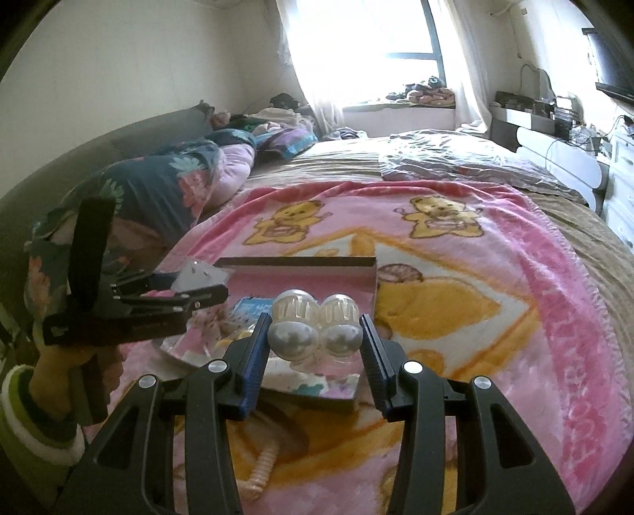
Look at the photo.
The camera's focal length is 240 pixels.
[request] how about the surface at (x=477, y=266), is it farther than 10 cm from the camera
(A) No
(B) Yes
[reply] (B) Yes
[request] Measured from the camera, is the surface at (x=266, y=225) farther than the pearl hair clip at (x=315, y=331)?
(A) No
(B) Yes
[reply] (B) Yes
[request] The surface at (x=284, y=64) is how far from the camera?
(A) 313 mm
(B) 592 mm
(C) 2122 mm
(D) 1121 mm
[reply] (C) 2122 mm
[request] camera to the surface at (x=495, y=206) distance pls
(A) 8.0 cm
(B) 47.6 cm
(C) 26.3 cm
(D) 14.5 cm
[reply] (B) 47.6 cm
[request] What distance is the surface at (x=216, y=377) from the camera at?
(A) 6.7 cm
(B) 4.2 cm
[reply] (A) 6.7 cm
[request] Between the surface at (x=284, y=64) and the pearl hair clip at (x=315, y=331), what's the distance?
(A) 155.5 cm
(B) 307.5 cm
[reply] (B) 307.5 cm
